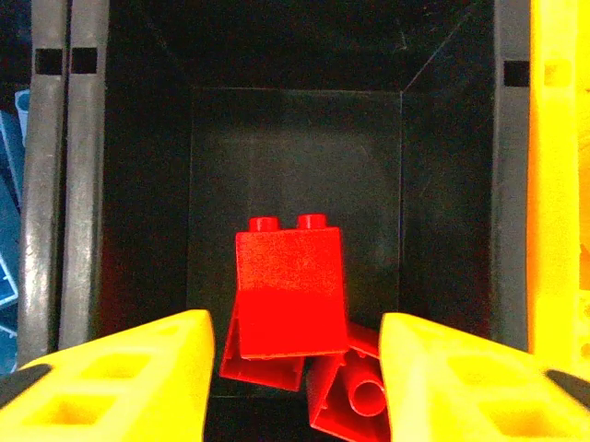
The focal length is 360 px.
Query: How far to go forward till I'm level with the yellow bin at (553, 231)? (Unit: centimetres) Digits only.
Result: 1.1
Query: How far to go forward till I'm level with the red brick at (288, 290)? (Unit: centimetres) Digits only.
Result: 1.8
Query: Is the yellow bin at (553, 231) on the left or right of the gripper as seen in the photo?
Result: right
